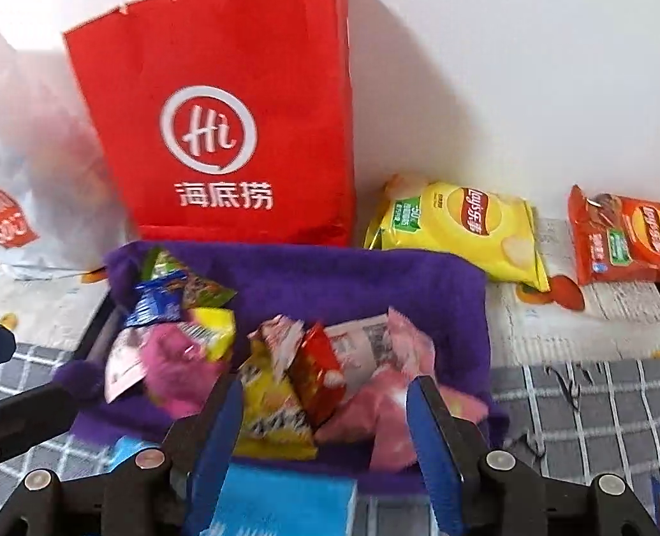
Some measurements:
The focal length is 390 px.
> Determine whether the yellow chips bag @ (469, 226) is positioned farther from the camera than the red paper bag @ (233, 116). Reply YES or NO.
YES
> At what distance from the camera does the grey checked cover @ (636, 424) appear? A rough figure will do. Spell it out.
two hundred forty-two millimetres
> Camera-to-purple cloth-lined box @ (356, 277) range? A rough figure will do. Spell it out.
three hundred sixty-one millimetres
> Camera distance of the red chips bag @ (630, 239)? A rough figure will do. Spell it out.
three hundred fifty-seven millimetres
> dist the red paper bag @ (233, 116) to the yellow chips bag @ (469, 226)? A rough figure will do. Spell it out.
two hundred forty-four millimetres
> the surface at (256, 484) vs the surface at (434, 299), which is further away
the surface at (434, 299)
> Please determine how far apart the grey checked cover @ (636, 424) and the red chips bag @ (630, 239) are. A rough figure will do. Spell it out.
two hundred nineteen millimetres
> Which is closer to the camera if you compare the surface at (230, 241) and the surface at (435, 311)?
the surface at (435, 311)
